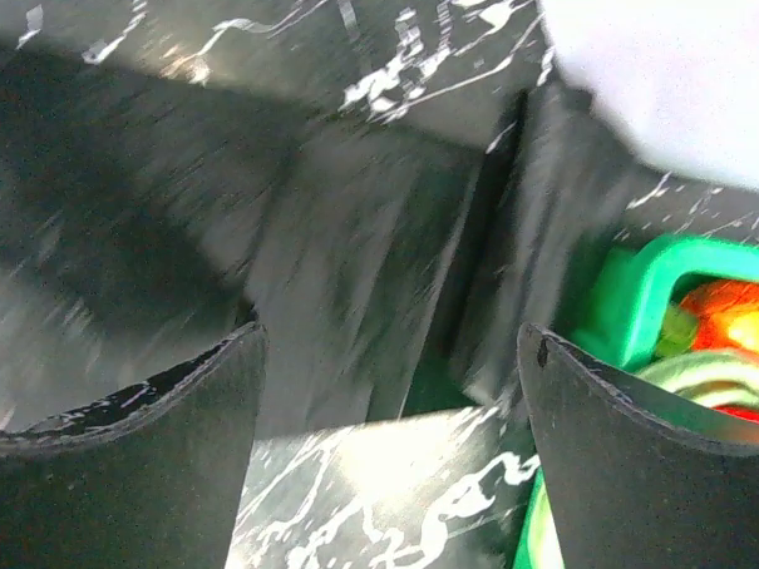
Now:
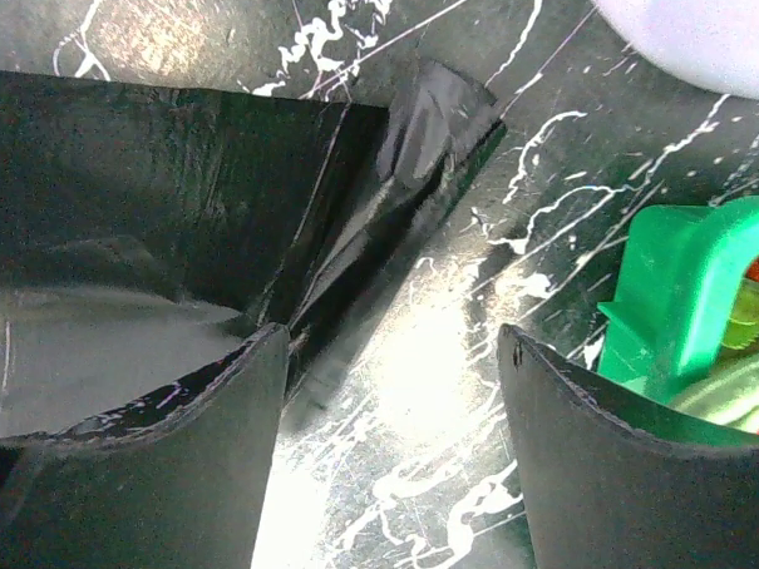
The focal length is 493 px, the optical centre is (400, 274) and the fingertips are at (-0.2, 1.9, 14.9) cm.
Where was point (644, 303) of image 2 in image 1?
[602, 320]
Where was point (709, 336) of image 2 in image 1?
[647, 336]
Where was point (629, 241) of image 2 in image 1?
[600, 274]
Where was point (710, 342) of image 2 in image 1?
[648, 342]
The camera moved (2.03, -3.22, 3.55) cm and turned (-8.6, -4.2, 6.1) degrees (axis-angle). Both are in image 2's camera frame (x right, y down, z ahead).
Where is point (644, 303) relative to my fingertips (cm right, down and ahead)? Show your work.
In image 1: (602, 320)
Lens distortion: small
With the camera's turn undone = (602, 320) rotated by (8.6, 4.2, -6.1) degrees = (646, 222)
Disparity in y = 222 − 303 = -81 px
Pixels from centre = 222 − 274 = -52 px
Depth = (focal length × move down − pixels from centre × move ahead) / disparity = (493 × (-3.22) − (-52) × 3.55) / (-81) = (-1587.46 − (-184.6)) / (-81) = -1402.86 / (-81) = 17.3 cm
Right of the camera = (x − centre x) × depth / focal length = (644 − 400) × 17.3 / 493 = 8.6 cm
Down from the camera = (y − centre y) × depth / focal length = (303 − 274) × 17.3 / 493 = 1.0 cm
Offset = (right, down, depth) − fingertips = (8.6, 1.0, 17.3) − (-0.2, 1.9, 14.9) = (8.8, -0.9, 2.4) cm
Between the fingers? no
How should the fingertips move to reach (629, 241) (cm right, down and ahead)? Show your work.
In image 1: (600, 274)
Lens distortion: small
With the camera's turn undone = (600, 274) rotated by (8.6, 4.2, -6.1) degrees = (642, 174)
Disparity in y = 174 − 241 = -67 px
Pixels from centre = 174 − 274 = -100 px
Depth = (focal length × move down − pixels from centre × move ahead) / disparity = (493 × (-3.22) − (-100) × 3.55) / (-67) = (-1587.46 − (-355)) / (-67) = -1232.46 / (-67) = 18.4 cm
Right of the camera = (x − centre x) × depth / focal length = (629 − 400) × 18.4 / 493 = 8.5 cm
Down from the camera = (y − centre y) × depth / focal length = (241 − 274) × 18.4 / 493 = -1.2 cm
Offset = (right, down, depth) − fingertips = (8.5, -1.2, 18.4) − (-0.2, 1.9, 14.9) = (8.7, -3.1, 3.5) cm
Between the fingers? no
